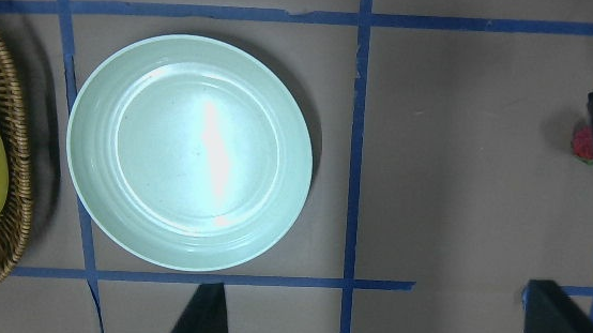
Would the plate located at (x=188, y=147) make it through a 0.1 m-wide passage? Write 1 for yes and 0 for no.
0
